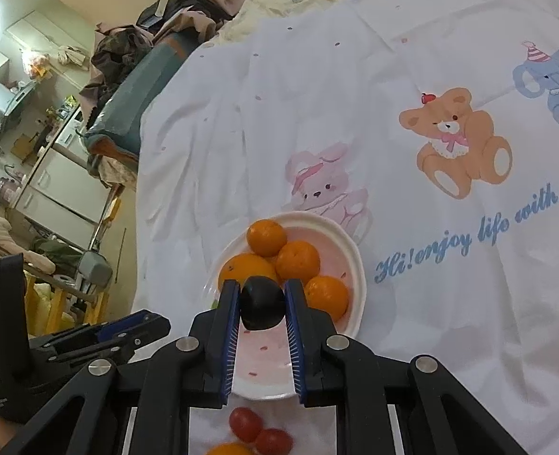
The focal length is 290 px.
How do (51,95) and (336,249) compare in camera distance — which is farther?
(51,95)

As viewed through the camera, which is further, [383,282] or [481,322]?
[383,282]

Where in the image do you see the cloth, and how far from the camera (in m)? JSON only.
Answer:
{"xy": [464, 41], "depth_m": 0.269}

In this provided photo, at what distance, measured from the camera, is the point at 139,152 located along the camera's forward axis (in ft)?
1.735

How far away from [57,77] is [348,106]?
313.8cm

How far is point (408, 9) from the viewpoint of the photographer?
0.359 metres

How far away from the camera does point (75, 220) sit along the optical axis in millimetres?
2092

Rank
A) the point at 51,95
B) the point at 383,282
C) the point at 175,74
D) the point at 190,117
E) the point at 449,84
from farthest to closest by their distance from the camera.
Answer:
the point at 51,95, the point at 175,74, the point at 190,117, the point at 449,84, the point at 383,282

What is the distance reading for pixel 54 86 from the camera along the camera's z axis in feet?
6.801

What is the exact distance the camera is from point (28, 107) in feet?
6.847

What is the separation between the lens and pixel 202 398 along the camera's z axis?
0.065 m

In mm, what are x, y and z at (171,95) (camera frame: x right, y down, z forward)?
(-243, -298, 582)

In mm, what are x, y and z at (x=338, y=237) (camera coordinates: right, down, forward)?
(57, 10, 276)

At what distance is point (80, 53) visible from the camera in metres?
2.097

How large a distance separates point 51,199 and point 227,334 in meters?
2.657

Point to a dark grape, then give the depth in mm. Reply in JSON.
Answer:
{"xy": [261, 305], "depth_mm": 110}

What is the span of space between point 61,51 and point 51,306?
8.245ft

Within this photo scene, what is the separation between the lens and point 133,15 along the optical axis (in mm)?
1149

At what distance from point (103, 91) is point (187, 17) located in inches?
14.31
